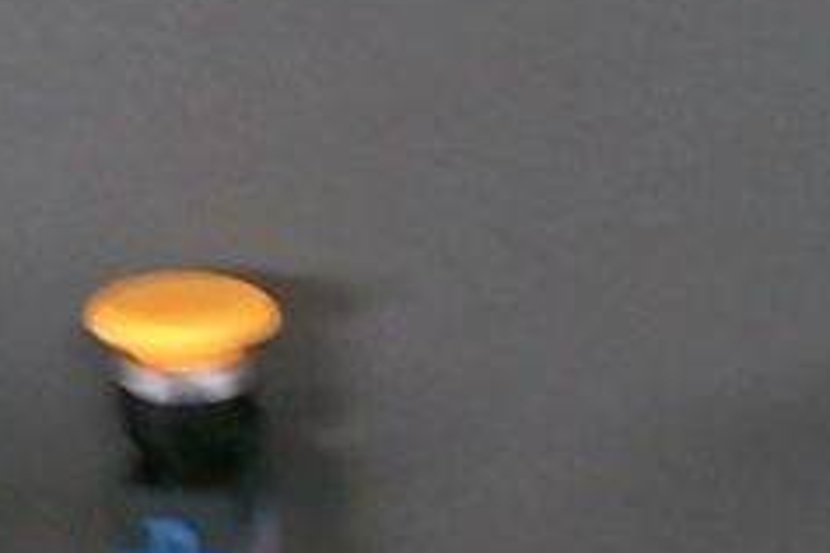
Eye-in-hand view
What is the true length of the orange cap, not its size in pixels? I need it in millimetres.
Answer:
41 mm
